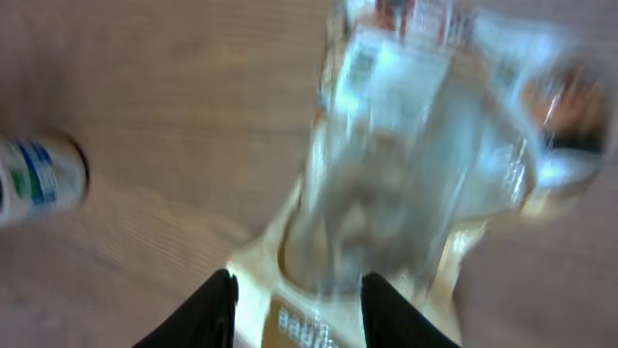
What depth does the camera see the spot at (332, 313) at? Roughly 0.166 meters.
How far is it from the spot at (332, 313) over to the spot at (511, 297)? Roughly 0.100 meters.
what is distance of the spot at (358, 249) to the camera Roughly 0.172 meters.
